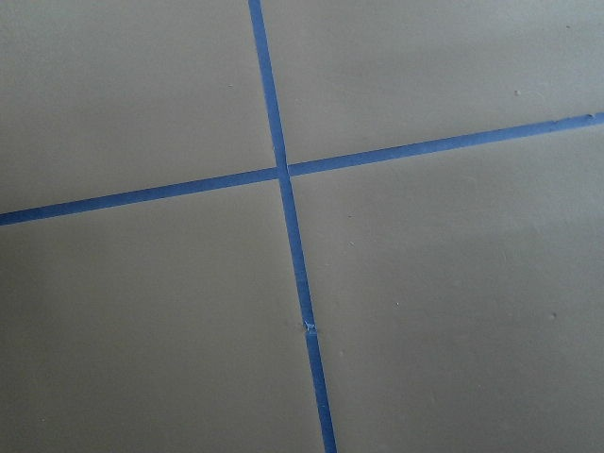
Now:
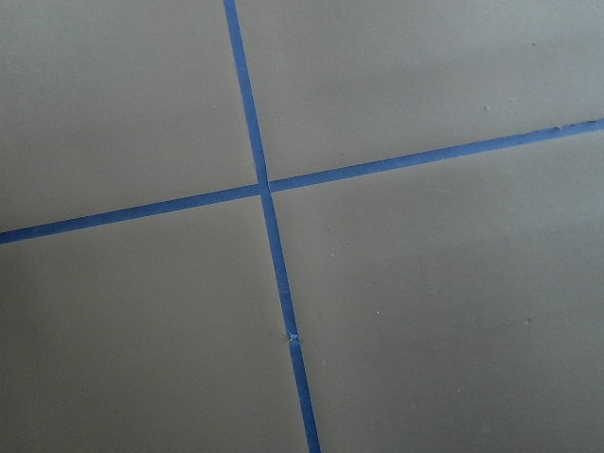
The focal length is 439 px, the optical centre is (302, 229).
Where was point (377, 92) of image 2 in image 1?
[402, 73]
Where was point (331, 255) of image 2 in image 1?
[351, 243]
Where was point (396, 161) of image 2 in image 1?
[421, 147]
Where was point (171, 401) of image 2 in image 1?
[182, 390]
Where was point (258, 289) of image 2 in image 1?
[274, 277]
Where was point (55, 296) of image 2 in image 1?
[63, 280]
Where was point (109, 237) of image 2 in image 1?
[120, 219]
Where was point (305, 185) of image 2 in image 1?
[325, 170]
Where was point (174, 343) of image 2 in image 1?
[186, 331]
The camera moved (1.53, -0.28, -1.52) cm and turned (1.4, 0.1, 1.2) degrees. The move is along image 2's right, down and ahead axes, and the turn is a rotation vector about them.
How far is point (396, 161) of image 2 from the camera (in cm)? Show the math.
In image 1: (421, 147)
Lens distortion: small
Corrected for the turn = (421, 147) rotated by (-1.4, -0.1, -1.2) degrees = (418, 156)
Shift in x = 418 - 396 = 22 px
Pixels from centre = 418 - 302 = 116 px
Depth = (focal length · move right - pixels from centre · move ahead) / shift = (439 · 1.53 - 116 · (-1.52)) / 22 = (671.67 - (-176.32)) / 22 = 847.99 / 22 = 38.5 cm
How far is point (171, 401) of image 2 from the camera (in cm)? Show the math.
In image 1: (182, 390)
Lens distortion: small
Corrected for the turn = (182, 390) rotated by (-1.4, -0.1, -1.2) degrees = (184, 405)
Shift in x = 184 - 171 = 13 px
Pixels from centre = 184 - 302 = -118 px
Depth = (focal length · move right - pixels from centre · move ahead) / shift = (439 · 1.53 - (-118) · (-1.52)) / 13 = (671.67 - 179.36) / 13 = 492.31 / 13 = 37.9 cm
